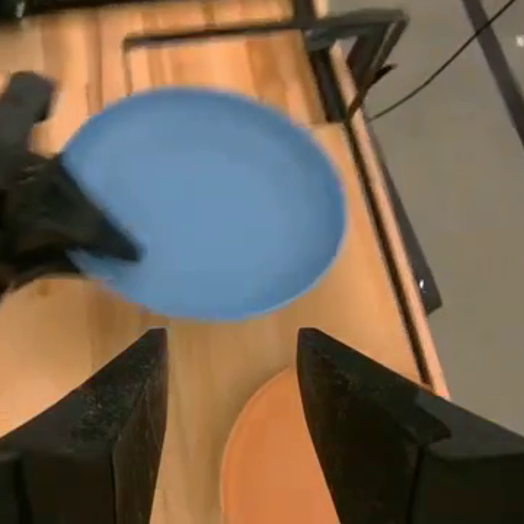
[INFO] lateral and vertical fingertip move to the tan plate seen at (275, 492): Right by 4.8 cm / down by 21.4 cm
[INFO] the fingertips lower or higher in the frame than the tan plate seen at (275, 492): Higher
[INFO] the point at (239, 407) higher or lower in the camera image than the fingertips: Lower
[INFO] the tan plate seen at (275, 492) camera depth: 33.4 cm
